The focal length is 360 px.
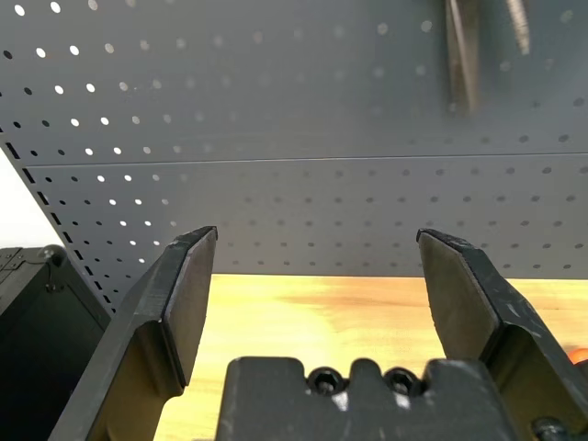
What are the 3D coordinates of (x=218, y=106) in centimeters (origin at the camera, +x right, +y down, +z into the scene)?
(-4.8, -7.5, 23.6)

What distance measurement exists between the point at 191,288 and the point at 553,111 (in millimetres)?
232

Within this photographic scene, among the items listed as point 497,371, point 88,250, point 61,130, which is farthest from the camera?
point 88,250

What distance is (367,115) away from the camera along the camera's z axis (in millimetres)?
228

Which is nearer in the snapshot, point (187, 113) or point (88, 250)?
point (187, 113)

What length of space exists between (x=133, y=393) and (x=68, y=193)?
27.6 centimetres

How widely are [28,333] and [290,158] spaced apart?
48.2cm

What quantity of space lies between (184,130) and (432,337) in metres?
0.238

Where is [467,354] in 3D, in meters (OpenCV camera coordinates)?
(0.042, 0.032, 0.087)

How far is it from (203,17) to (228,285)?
21.3cm

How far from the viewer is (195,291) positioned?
0.340 feet

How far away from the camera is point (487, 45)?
0.197m

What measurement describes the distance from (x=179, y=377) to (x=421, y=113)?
0.663 ft

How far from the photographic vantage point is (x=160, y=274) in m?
0.093

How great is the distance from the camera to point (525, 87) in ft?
0.682

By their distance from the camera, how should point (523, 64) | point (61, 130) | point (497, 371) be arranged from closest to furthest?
point (497, 371) < point (523, 64) < point (61, 130)

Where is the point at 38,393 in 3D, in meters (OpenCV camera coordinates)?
(-0.360, 0.245, 0.510)

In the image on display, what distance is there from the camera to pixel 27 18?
0.217m

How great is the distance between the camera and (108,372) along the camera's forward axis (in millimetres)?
68

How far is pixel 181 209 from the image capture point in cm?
29.2

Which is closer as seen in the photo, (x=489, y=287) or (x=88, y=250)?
(x=489, y=287)

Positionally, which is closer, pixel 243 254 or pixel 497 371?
pixel 497 371

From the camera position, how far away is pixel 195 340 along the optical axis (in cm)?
10.1
